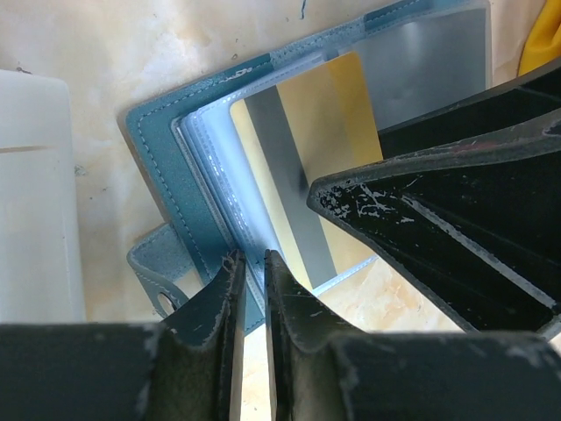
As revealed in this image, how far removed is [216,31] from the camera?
13.1 centimetres

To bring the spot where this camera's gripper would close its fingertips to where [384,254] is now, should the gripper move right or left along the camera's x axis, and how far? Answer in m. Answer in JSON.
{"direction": "right", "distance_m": 0.045}

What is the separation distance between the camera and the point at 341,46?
15.5 centimetres

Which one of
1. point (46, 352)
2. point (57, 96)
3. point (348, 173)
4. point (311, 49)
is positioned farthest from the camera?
point (311, 49)

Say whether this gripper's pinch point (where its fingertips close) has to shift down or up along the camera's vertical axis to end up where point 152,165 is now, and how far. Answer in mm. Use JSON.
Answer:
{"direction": "up", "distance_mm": 35}

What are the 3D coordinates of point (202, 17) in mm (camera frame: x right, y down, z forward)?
(-27, -66, 128)

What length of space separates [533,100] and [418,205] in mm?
54

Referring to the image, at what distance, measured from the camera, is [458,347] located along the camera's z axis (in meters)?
0.035

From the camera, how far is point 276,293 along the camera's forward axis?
11.1 cm

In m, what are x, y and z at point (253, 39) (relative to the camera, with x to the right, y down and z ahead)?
(-0.010, -0.063, 0.139)

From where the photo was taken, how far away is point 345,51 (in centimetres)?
15.6

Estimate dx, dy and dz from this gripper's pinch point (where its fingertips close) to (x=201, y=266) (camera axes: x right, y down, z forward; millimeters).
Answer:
(-20, 2, -6)

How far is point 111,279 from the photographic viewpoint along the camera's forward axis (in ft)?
0.431

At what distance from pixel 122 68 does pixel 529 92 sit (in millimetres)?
131

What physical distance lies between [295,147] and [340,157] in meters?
0.020

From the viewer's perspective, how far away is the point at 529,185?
99mm

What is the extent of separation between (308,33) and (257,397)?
0.533ft

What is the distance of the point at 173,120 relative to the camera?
127 millimetres

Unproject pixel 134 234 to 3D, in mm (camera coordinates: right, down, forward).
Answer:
(-52, 9, 132)

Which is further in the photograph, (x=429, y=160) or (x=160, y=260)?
(x=160, y=260)

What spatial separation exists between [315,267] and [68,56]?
4.60 inches

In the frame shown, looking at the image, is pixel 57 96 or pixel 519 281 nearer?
pixel 57 96

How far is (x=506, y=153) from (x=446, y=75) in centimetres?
10.7

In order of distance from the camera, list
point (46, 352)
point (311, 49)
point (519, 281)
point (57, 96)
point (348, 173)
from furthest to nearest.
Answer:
1. point (311, 49)
2. point (348, 173)
3. point (519, 281)
4. point (57, 96)
5. point (46, 352)

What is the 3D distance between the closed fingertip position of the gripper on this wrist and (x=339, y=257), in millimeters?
39

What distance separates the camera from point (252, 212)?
141 mm

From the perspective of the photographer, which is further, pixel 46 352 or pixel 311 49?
pixel 311 49
